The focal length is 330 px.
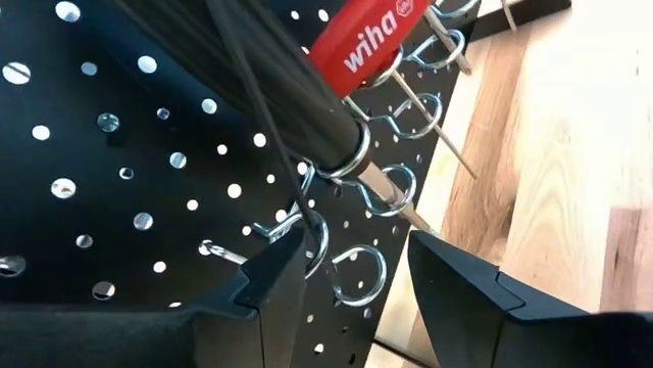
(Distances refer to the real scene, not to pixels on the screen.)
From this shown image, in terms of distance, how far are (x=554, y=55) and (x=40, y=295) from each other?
28.9 cm

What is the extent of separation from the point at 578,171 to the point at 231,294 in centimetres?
18.6

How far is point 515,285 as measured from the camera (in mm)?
66

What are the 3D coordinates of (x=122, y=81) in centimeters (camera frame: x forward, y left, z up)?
(11.7, 7.4, 3.8)

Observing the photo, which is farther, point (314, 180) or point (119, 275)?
point (314, 180)

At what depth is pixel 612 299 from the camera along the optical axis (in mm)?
139

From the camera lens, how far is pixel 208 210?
138 millimetres

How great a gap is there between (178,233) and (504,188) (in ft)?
0.582

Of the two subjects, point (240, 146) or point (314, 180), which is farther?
point (314, 180)

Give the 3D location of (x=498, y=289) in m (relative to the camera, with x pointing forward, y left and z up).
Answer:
(0.065, -0.033, -0.020)

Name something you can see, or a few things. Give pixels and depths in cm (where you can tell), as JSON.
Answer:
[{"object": "red Wiha handle", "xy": [357, 51], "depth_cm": 12.3}, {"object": "ring hook", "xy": [359, 276]}]

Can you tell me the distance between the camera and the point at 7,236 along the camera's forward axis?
0.330 ft

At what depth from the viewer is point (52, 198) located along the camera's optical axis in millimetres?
107

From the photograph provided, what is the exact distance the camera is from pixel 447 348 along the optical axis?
0.079 m

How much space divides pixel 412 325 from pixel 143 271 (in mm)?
149

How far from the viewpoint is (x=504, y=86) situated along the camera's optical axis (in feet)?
0.752

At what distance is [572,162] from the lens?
175mm

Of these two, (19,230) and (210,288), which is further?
(210,288)
